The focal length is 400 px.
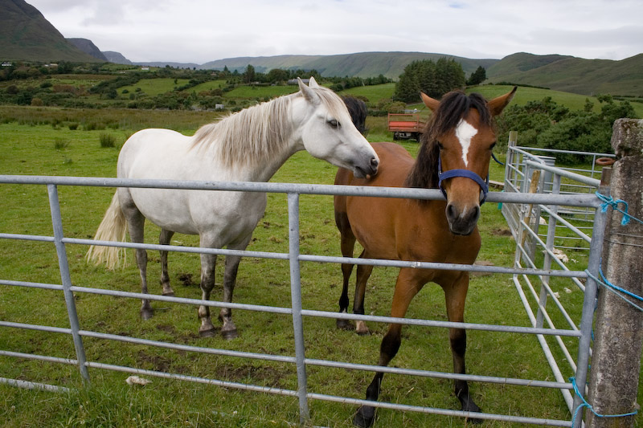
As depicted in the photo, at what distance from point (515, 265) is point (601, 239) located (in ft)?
13.4

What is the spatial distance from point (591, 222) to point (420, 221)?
7597 millimetres

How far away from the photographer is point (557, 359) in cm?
354

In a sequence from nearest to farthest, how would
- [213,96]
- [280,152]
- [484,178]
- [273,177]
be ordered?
[484,178], [280,152], [273,177], [213,96]

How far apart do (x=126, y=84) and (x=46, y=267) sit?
69.1m

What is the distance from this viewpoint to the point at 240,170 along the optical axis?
11.7ft

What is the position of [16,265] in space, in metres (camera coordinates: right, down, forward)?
(-4.15, 0.70, 5.41)

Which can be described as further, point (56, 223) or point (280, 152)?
point (280, 152)

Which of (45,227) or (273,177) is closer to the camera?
(45,227)

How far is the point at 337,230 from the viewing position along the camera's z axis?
732 centimetres

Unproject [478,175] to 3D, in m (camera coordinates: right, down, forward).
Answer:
(0.79, -0.19, 1.99)

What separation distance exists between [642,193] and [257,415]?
2305 mm

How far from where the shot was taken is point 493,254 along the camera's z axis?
623 cm

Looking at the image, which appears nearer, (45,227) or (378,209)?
(378,209)

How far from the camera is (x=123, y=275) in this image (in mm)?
5297

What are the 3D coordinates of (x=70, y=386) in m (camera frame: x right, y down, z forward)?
(-1.68, 1.15, 2.66)

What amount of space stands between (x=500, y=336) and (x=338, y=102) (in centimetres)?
272

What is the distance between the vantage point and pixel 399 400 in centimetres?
293

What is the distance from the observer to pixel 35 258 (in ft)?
18.6

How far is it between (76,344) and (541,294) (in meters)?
3.81

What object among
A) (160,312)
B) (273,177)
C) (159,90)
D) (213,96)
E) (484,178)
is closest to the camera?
(484,178)

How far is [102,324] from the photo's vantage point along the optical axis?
4059mm

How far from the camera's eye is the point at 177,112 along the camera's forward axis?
3384 cm
